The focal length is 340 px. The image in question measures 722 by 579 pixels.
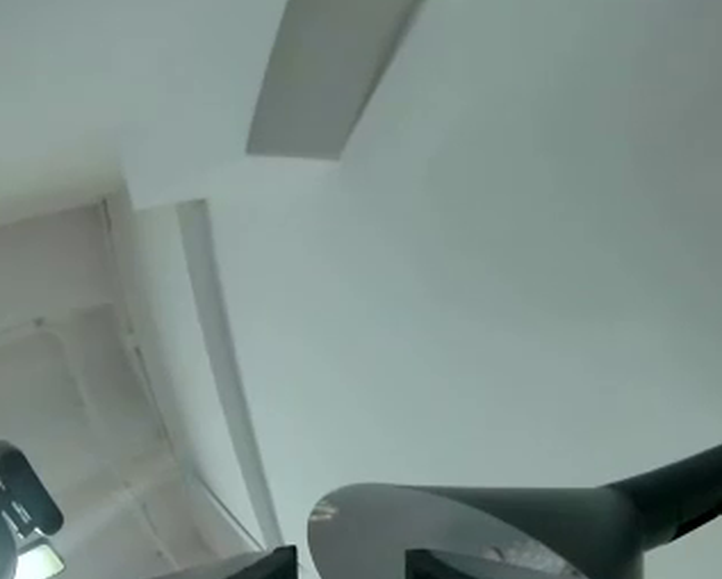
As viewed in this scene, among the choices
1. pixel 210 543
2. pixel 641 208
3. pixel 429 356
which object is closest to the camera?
pixel 641 208

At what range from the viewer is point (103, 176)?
94.0 centimetres

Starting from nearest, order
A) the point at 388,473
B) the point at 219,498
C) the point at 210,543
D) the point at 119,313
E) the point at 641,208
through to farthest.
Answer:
the point at 641,208, the point at 388,473, the point at 219,498, the point at 119,313, the point at 210,543

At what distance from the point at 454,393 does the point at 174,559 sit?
2.52 m

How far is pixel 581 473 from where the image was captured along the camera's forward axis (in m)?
0.28

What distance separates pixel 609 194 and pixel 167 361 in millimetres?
1319

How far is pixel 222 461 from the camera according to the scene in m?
0.98

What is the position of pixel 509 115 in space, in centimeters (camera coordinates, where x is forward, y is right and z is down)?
(29.3, 12.9, -16.0)

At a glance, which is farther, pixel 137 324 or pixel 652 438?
pixel 137 324

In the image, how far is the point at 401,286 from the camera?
0.41 metres

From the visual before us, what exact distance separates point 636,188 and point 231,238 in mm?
668

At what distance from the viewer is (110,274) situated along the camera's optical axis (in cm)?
133.1

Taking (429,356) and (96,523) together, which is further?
(96,523)

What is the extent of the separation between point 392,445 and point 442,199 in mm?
348

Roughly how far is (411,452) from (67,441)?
169.5cm

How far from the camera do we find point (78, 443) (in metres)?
1.23

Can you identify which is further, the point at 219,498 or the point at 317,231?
the point at 219,498

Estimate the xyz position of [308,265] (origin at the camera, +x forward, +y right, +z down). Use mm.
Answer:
(534, -80, -38)

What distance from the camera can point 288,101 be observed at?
1.094ft

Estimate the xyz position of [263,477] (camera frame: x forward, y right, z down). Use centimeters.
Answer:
(89.4, -29.9, 55.3)

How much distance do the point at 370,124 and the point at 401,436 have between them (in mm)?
409

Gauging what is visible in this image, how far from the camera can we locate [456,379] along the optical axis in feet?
1.24

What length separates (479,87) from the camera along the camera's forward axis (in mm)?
306
